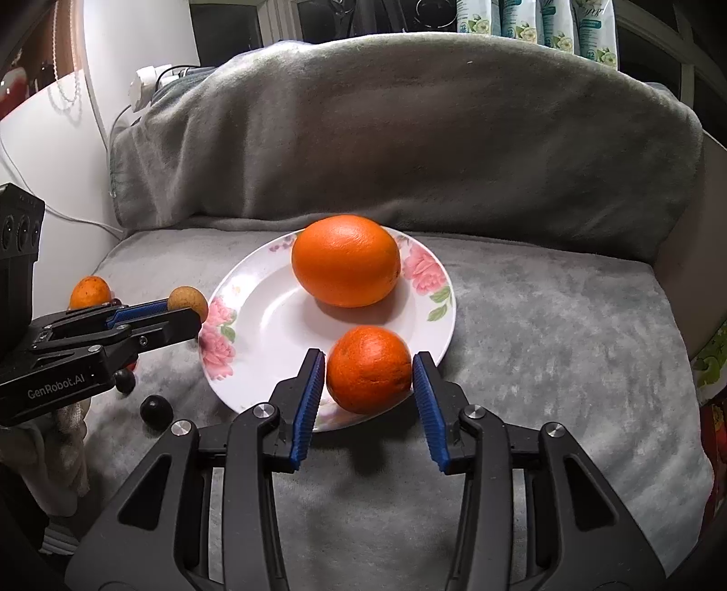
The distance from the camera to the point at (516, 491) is 10.3 cm.
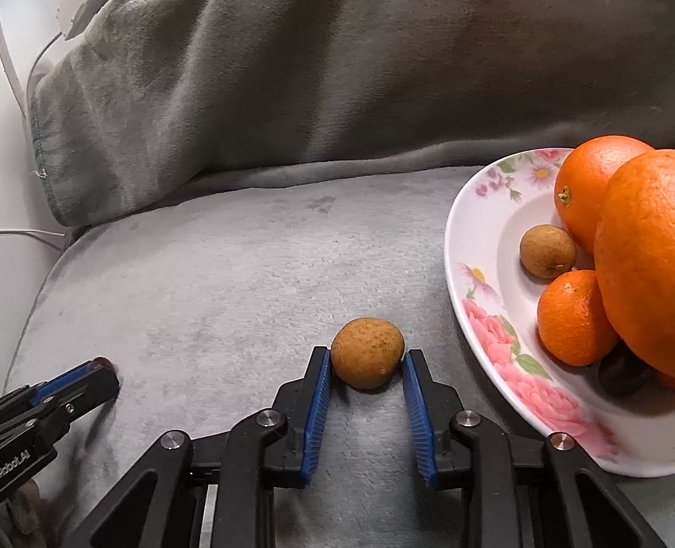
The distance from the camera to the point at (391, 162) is 21.8 cm.
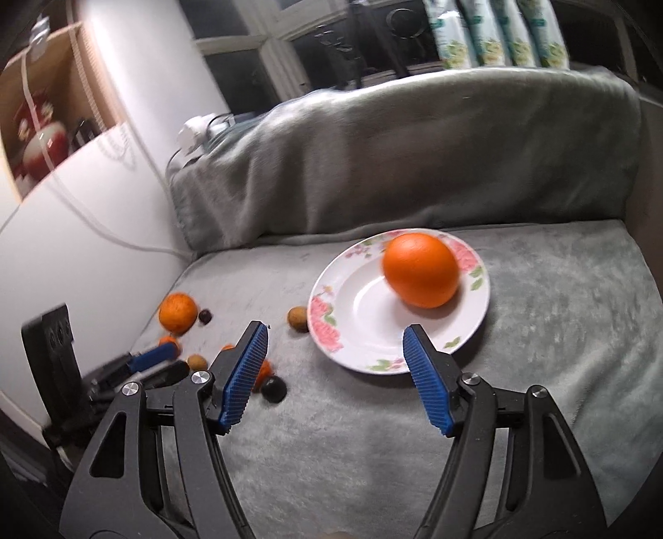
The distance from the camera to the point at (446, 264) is 20.2 cm.
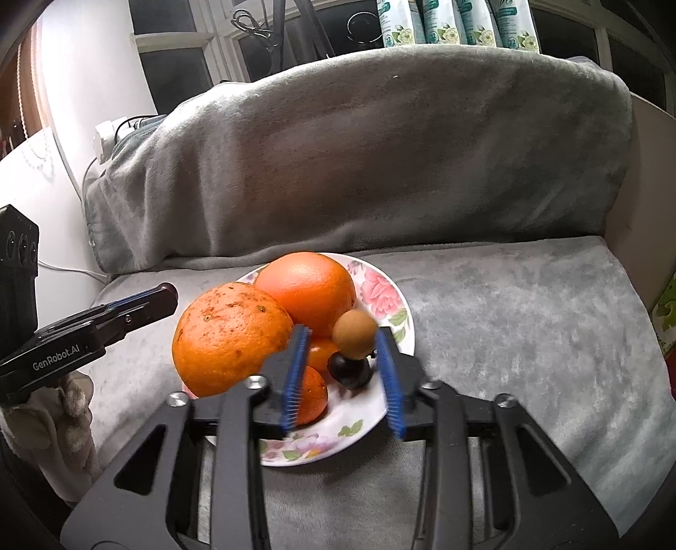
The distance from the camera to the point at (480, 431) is 6.1 cm.
